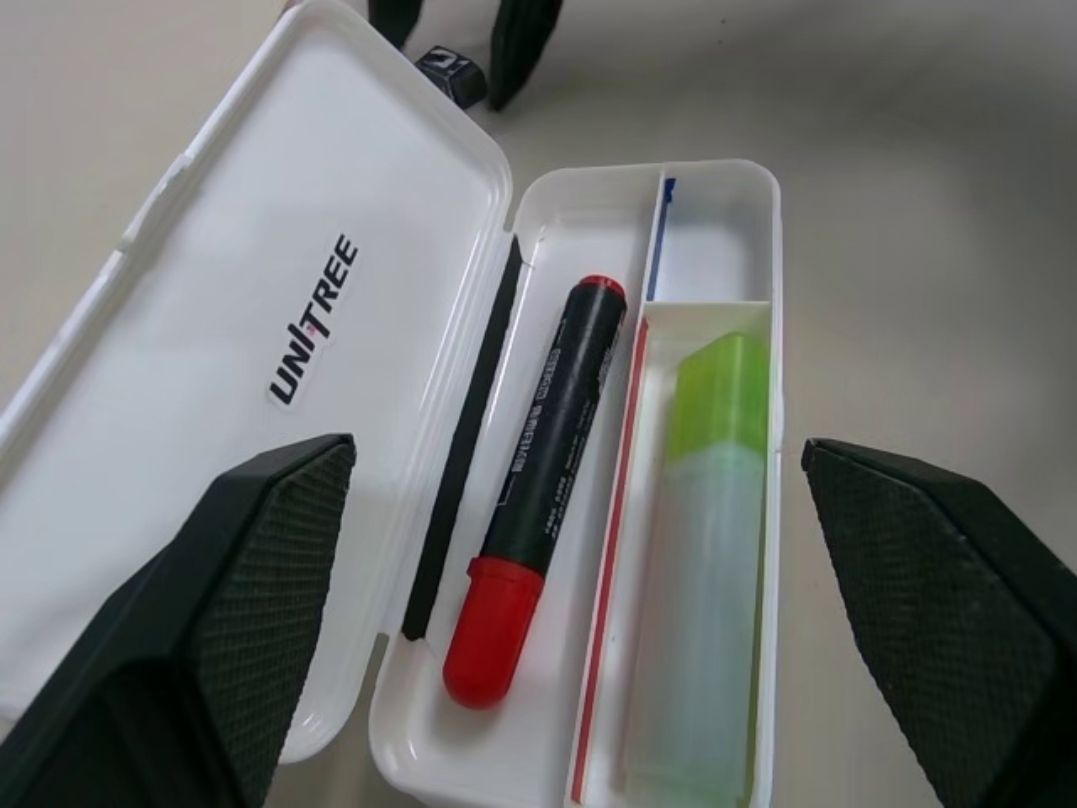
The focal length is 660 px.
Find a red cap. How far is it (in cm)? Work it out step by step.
Location: (502, 596)
Opposite edges: (463, 705), (511, 562)
Size in the image = √((511 - 463)² + (705 - 562)²) = 151 px
Physical size ≈ 3.1 cm
Distance from the camera = focal length · physical size / size in the image = 660 · 3.1 / 151 = 13.5 cm
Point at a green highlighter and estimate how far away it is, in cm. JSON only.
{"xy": [690, 711], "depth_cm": 12.2}
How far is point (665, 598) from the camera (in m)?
0.137
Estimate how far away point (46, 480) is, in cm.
10.5
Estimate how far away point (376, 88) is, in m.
0.176
